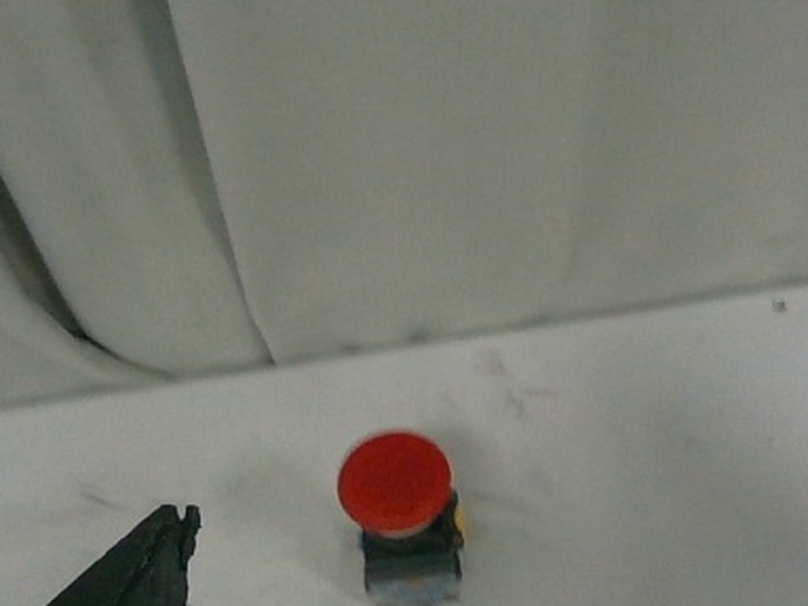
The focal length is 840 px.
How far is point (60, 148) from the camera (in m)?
0.265
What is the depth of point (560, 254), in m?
0.356
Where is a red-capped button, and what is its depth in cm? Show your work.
Location: (395, 480)
Edge pixels: (356, 521), (434, 443)
Span in pixels = √((434 - 356)² + (521 - 443)²) = 110 px
Real span ≈ 3.7 cm
Depth = focal length · real span / span in pixels = 840 · 3.7 / 110 = 28.3 cm
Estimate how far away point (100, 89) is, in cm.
25.2
